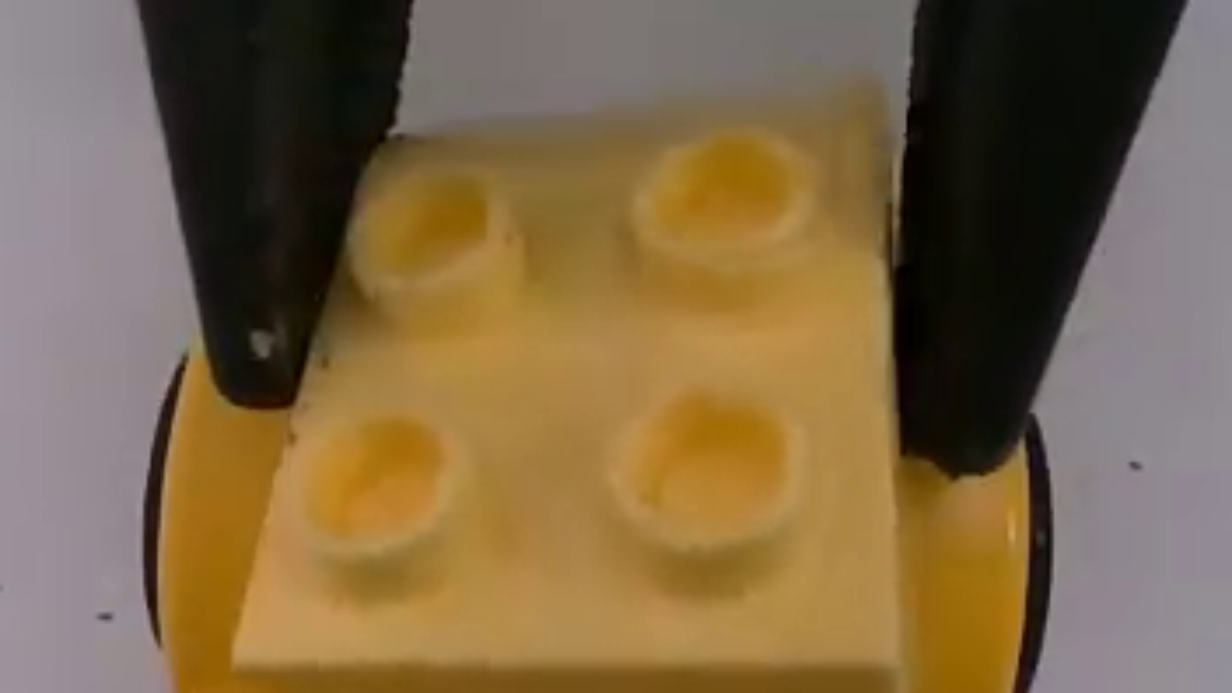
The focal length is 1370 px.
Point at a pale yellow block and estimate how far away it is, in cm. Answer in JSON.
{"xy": [575, 561], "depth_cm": 6.8}
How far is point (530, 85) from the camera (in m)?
0.150
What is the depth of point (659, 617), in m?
0.066
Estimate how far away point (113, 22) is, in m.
0.157
